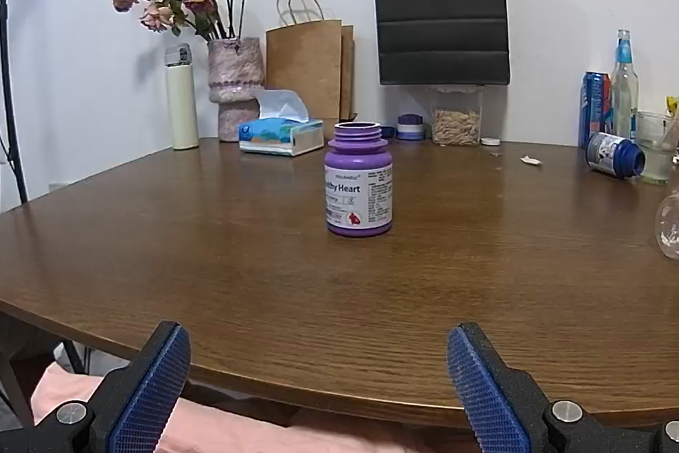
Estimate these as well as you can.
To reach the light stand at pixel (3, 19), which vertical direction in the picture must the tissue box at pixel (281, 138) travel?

up

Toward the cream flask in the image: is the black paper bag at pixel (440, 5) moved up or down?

down

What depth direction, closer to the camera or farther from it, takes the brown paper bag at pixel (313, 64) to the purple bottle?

closer

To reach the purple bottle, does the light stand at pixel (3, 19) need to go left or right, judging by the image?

right

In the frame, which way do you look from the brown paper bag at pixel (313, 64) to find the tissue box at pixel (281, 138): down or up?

down

